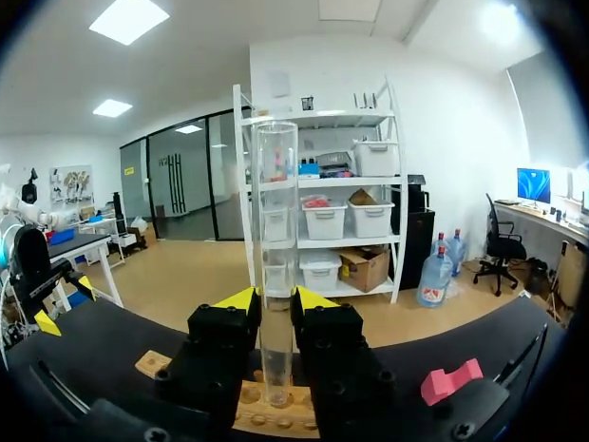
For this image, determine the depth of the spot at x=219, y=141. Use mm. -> I'd estimate 3102 millimeters.
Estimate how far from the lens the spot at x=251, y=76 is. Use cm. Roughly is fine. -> About 157 centimeters.
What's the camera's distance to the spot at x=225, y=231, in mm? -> Close to 3429 millimeters.
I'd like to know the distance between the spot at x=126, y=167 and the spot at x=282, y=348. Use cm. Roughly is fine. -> Around 545 centimeters, point to point.
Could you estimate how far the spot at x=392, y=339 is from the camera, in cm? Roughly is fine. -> Close to 104 centimeters.
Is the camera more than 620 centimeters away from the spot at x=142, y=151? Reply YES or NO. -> NO
